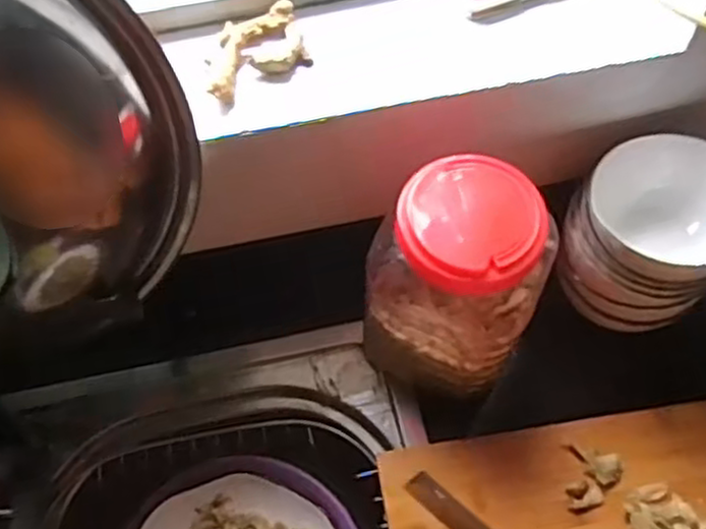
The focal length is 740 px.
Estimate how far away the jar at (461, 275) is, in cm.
54.5
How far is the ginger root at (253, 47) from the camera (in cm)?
50.4
